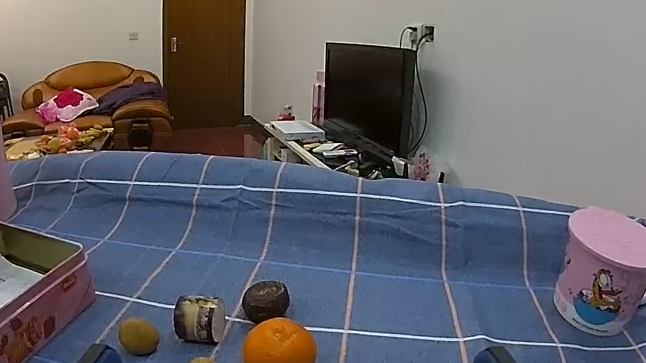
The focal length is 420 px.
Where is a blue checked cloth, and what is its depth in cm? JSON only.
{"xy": [402, 277], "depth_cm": 38.7}
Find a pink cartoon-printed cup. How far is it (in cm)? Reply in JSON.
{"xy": [612, 258], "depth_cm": 26.6}
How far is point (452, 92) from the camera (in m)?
1.483
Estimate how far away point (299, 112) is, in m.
3.138
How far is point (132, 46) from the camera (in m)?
3.814
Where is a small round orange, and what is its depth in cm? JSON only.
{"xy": [281, 351], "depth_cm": 24.9}
